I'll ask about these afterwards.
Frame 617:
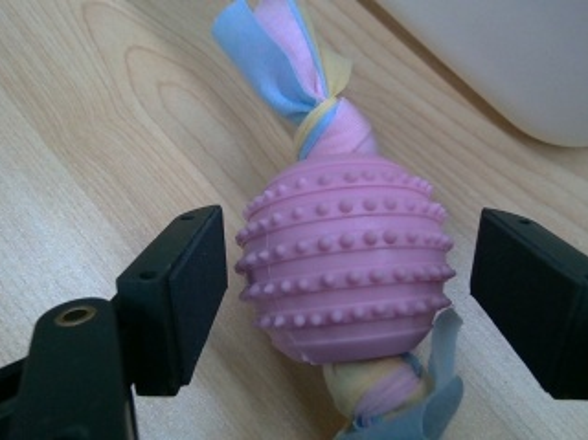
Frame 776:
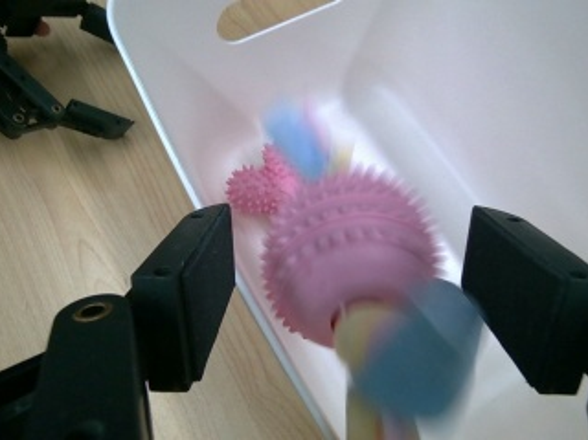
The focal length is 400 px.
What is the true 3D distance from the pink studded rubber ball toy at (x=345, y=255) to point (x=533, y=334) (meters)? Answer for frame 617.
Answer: Approx. 0.040 meters
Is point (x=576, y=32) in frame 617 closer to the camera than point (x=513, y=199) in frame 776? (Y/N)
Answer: Y
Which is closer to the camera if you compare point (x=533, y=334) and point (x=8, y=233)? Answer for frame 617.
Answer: Point (x=533, y=334)
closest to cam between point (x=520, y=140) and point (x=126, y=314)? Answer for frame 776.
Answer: Point (x=126, y=314)
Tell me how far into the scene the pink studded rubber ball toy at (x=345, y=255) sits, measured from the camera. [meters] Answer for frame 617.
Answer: Approx. 0.072 meters
